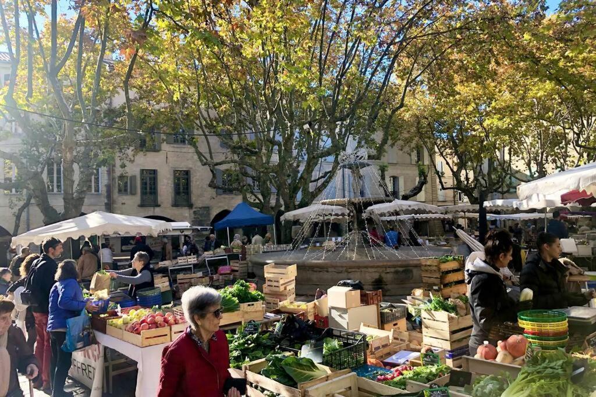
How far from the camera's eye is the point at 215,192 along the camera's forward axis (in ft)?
103

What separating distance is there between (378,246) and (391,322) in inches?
346

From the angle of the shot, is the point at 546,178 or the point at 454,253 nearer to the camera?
the point at 546,178

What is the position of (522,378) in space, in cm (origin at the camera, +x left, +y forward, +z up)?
(-127, 264, -102)

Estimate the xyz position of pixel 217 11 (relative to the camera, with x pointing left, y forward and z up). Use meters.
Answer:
(2.12, 12.26, 4.92)

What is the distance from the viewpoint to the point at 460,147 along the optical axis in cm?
2838

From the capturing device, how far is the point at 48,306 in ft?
19.4

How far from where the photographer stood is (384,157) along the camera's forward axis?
38906mm

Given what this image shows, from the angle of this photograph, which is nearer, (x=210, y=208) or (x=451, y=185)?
(x=210, y=208)

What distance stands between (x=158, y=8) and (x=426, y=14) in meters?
8.52

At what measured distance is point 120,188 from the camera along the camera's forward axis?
28281 mm

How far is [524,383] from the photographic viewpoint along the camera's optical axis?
256 cm

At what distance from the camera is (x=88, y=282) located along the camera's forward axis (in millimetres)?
11297

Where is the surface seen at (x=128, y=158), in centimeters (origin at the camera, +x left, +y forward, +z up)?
(982, 2711, 233)

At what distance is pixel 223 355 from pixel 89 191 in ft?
88.6

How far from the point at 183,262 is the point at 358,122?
12203mm

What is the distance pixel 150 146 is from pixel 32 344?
68.7ft

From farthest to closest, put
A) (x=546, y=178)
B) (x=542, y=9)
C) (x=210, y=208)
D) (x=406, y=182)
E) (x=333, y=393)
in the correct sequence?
(x=406, y=182) → (x=210, y=208) → (x=542, y=9) → (x=546, y=178) → (x=333, y=393)

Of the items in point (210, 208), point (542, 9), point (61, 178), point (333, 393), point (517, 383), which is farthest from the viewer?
point (210, 208)

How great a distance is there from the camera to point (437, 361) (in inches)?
162

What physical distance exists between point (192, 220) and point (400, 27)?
64.4ft

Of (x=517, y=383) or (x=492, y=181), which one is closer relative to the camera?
(x=517, y=383)

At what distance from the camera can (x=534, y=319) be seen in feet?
11.1
